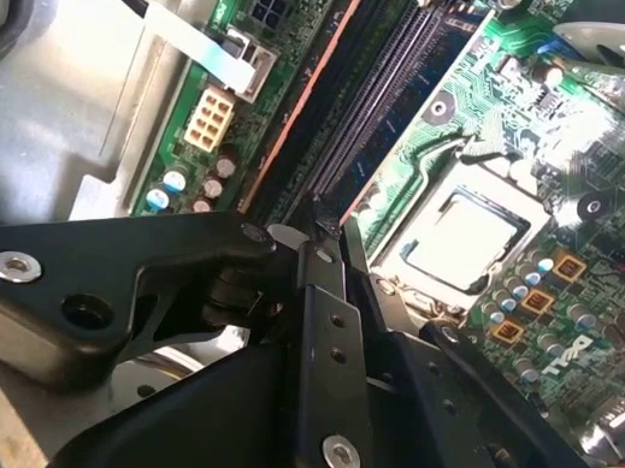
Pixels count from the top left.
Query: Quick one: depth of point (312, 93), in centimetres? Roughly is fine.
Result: 16 cm
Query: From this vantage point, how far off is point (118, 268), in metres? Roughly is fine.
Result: 0.08 m
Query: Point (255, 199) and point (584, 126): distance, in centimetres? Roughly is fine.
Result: 12 cm
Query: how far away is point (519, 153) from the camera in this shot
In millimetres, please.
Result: 175 mm
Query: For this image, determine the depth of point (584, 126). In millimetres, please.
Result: 171 mm
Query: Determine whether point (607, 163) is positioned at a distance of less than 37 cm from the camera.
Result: yep
